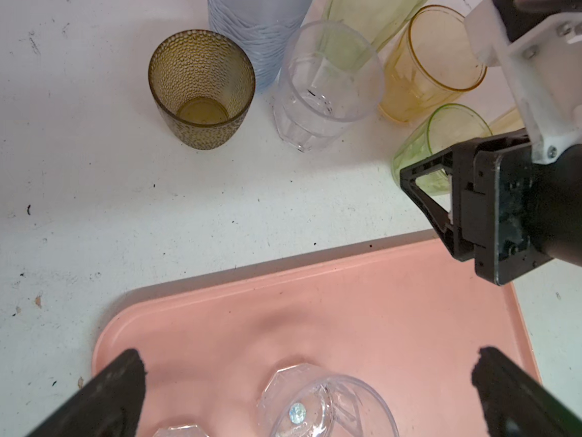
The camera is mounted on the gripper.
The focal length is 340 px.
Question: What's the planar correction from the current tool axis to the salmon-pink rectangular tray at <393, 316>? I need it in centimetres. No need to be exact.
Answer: right: 8, then down: 16

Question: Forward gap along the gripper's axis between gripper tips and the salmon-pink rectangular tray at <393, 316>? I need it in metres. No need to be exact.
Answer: 0.17

